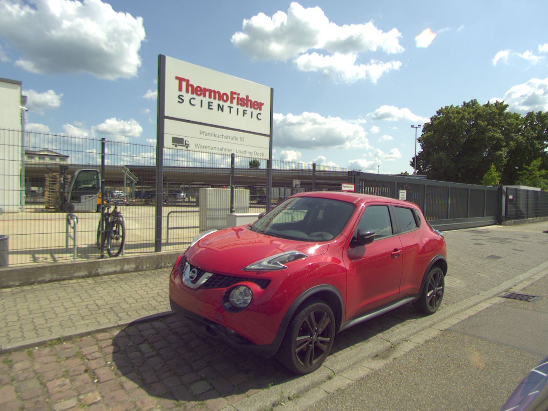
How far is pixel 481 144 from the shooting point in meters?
37.9

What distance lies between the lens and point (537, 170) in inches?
1443

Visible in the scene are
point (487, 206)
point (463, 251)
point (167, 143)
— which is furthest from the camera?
point (487, 206)

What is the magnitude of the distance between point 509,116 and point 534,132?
4729mm

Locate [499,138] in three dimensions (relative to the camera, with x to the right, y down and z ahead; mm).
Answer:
(27706, -7957, 42236)

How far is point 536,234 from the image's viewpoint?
14.8m

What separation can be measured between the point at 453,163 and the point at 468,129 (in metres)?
6.62

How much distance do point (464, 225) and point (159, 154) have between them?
15.7 meters

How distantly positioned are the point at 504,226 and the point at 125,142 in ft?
63.3

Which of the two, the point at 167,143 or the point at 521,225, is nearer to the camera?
the point at 167,143

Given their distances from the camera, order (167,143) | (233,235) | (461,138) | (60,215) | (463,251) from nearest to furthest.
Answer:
(233,235) → (167,143) → (463,251) → (60,215) → (461,138)

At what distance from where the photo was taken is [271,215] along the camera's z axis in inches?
172

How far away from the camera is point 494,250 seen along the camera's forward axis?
9.73m

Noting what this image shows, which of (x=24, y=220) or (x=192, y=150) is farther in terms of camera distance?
(x=24, y=220)

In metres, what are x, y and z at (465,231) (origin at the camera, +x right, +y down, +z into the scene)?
(8.06, 1.06, 14.49)

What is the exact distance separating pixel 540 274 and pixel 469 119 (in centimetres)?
3755

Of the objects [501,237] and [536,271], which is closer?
[536,271]

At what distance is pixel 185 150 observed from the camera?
6.18 m

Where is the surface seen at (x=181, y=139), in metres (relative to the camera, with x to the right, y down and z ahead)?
(-2.08, -1.43, 7.58)

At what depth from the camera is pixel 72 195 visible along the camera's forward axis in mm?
15856

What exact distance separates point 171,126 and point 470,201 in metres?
15.1

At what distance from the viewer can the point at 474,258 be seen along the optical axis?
8.46m

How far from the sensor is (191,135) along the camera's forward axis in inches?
305
